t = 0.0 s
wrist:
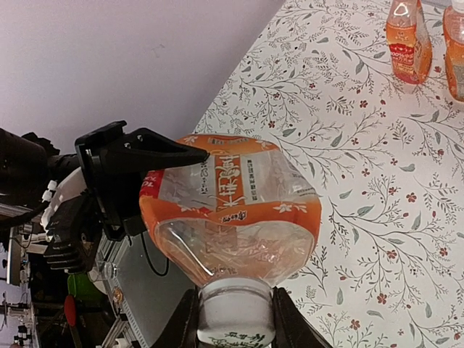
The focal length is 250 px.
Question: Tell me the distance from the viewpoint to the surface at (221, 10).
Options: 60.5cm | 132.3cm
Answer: 60.5cm

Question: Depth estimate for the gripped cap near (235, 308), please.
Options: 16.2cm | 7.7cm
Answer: 7.7cm

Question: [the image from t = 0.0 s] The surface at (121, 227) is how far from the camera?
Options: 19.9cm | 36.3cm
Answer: 19.9cm

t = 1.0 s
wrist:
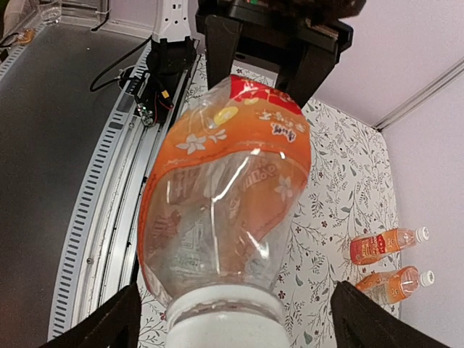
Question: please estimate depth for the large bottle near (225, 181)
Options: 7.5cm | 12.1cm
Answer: 7.5cm

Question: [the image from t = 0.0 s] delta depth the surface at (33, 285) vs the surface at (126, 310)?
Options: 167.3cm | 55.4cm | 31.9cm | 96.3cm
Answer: 167.3cm

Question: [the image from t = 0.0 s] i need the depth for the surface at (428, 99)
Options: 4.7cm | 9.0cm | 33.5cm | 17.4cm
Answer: 33.5cm

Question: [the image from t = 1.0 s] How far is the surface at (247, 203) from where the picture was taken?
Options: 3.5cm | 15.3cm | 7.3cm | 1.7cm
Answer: 7.3cm

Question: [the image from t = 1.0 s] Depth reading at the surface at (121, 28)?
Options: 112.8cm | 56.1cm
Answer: 56.1cm

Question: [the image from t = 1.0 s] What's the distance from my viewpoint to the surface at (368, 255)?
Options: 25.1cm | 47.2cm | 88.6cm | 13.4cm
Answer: 47.2cm

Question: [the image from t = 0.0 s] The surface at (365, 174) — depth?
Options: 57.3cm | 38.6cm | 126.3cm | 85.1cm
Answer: 38.6cm

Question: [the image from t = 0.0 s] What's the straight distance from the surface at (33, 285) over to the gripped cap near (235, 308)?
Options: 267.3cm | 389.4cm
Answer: 389.4cm

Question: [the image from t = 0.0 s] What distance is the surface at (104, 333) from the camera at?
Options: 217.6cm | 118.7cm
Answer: 217.6cm

